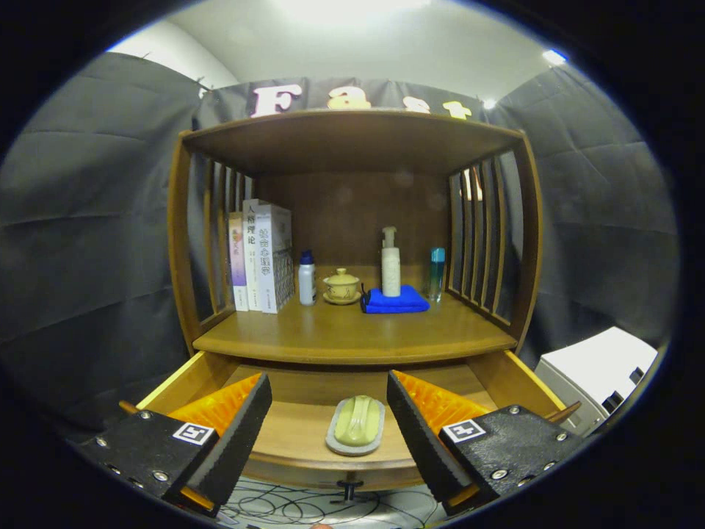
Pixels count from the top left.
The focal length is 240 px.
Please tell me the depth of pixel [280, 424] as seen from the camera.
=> about 266 millimetres
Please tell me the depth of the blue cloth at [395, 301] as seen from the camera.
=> about 493 millimetres
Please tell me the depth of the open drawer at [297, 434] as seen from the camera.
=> about 249 millimetres
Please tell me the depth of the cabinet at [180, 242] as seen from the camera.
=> about 278 millimetres
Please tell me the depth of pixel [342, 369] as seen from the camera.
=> about 436 millimetres
